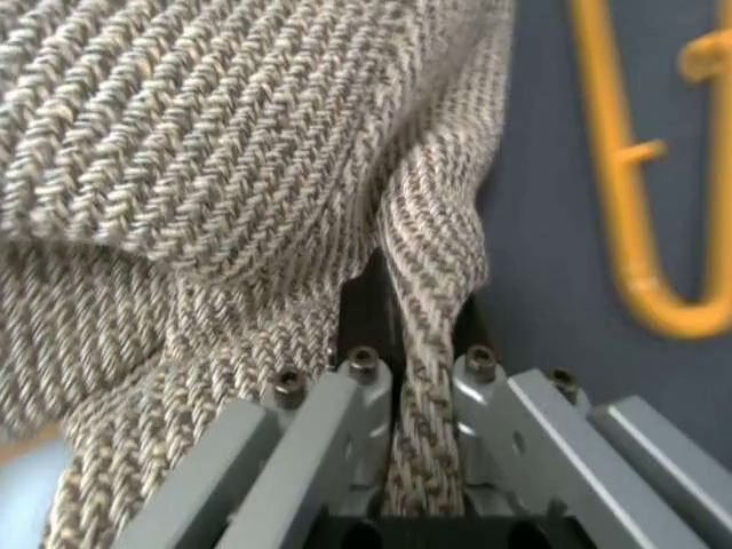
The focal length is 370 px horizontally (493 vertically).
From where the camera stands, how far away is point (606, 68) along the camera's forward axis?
0.187 m

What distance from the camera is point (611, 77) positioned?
187 millimetres

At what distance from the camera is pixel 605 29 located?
0.195 meters

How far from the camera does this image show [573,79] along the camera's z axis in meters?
0.193

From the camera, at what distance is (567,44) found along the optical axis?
19.8 cm
